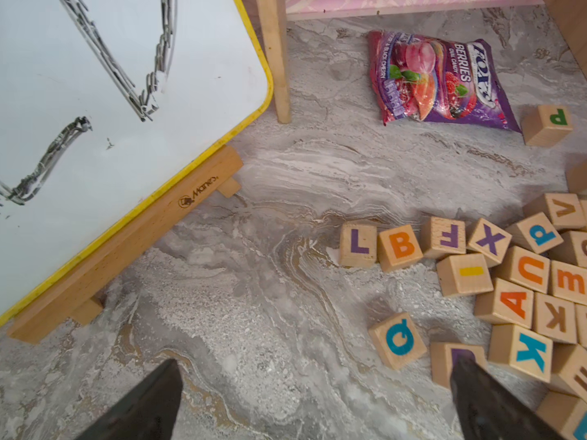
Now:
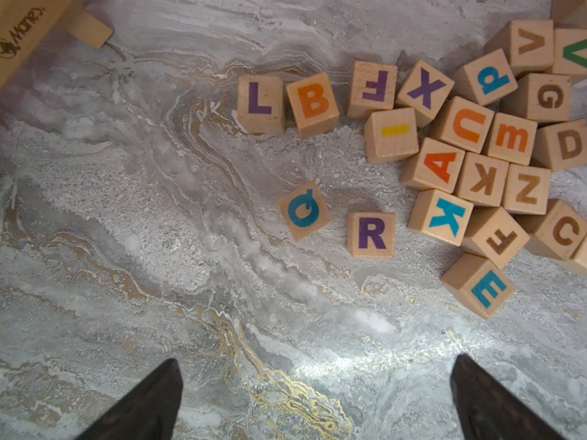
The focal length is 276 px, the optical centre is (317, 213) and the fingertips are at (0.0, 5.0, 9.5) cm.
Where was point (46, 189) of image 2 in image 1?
[162, 307]
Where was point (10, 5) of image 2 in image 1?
[200, 176]
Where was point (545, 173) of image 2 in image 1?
out of view
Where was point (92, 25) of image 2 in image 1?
[230, 183]
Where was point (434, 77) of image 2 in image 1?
[495, 231]
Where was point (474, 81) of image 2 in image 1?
[527, 235]
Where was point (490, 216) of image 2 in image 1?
[570, 352]
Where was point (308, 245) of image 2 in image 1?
[395, 374]
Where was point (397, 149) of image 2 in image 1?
[475, 286]
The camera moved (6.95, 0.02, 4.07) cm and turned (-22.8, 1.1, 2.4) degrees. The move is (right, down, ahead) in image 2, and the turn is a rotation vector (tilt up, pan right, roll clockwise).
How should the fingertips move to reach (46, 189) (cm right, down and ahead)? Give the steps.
Same point in image 1: (162, 307)
Lens distortion: small
With the camera's turn undone = (162, 307) rotated by (22.8, -1.1, -2.4) degrees = (165, 200)
Disparity in x = 165 − 46 = 119 px
Pixels from centre = 165 − 317 = -152 px
Depth = (focal length × move right − pixels from centre × move ahead) ÷ disparity = (276 × 6.95 − (-152) × 4.07) ÷ 119 = (1918.2 − (-618.64)) ÷ 119 = 2536.84 ÷ 119 = 21.3 cm
Right of the camera ≈ -21.0 cm
Down from the camera ≈ -1.7 cm
Offset = (right, down, depth) − fingertips = (-21.0, -1.7, 21.3) − (0.0, 5.0, 9.5) = (-21.0, -6.7, 11.8) cm
Is that point where the fingertips would close? no
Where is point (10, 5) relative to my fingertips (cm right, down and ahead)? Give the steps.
Same point in image 1: (200, 176)
Lens distortion: small
With the camera's turn undone = (200, 176) rotated by (22.8, -1.1, -2.4) degrees = (172, 56)
Disparity in x = 172 − 10 = 162 px
Pixels from centre = 172 − 317 = -145 px
Depth = (focal length × move right − pixels from centre × move ahead) ÷ disparity = (276 × 6.95 − (-145) × 4.07) ÷ 162 = (1918.2 − (-590.15)) ÷ 162 = 2508.35 ÷ 162 = 15.5 cm
Right of the camera ≈ -17.4 cm
Down from the camera ≈ -11.0 cm
Offset = (right, down, depth) − fingertips = (-17.4, -11.0, 15.5) − (0.0, 5.0, 9.5) = (-17.4, -16.0, 6.0) cm
Is that point where the fingertips would close? no
